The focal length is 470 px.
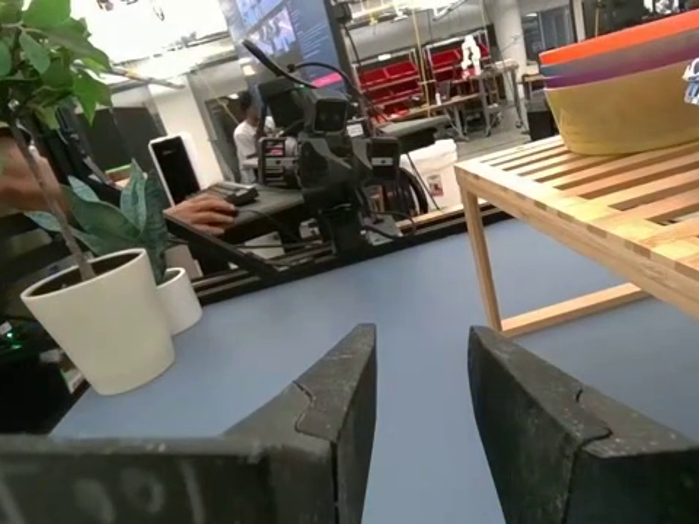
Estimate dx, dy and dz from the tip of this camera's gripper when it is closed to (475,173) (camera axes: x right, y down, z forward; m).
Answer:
(0.071, -0.080, 0.215)

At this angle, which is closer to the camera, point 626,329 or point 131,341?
point 626,329

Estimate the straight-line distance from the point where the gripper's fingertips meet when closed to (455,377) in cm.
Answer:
32.0

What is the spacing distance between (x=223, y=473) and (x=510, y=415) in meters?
0.055

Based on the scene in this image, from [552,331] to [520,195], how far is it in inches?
8.44

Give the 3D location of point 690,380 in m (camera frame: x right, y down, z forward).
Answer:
(0.234, 0.081, 0.306)

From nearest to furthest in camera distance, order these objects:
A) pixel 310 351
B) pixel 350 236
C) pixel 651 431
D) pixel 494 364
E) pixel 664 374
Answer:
pixel 651 431, pixel 494 364, pixel 664 374, pixel 310 351, pixel 350 236

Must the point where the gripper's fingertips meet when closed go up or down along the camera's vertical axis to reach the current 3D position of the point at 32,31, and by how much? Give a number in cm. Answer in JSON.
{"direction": "up", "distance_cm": 26.5}

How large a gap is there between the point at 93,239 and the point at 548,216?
684mm

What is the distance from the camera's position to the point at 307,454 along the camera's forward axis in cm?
5.1

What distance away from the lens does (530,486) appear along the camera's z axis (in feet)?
0.227

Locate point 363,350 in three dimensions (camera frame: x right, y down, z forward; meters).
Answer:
(0.003, 0.017, 0.089)

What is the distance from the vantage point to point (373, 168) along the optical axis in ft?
2.162

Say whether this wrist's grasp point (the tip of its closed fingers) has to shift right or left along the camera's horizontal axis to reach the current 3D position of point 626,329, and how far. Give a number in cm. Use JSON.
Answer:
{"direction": "right", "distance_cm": 21.9}

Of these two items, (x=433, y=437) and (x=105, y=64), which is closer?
(x=433, y=437)

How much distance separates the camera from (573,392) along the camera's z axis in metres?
0.070

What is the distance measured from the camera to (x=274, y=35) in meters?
1.703

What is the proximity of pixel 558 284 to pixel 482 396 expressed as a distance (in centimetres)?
46.7

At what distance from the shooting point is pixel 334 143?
2.054 ft

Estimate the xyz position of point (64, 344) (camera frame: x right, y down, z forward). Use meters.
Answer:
(-0.326, 0.095, 0.556)

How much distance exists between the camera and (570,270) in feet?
1.757

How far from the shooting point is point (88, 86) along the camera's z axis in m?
0.575

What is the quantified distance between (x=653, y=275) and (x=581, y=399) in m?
0.122

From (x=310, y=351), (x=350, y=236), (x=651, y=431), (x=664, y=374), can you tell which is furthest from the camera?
(x=350, y=236)

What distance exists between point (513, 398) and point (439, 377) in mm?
354

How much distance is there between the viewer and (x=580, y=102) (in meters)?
0.300

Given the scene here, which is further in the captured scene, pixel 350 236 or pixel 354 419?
pixel 350 236
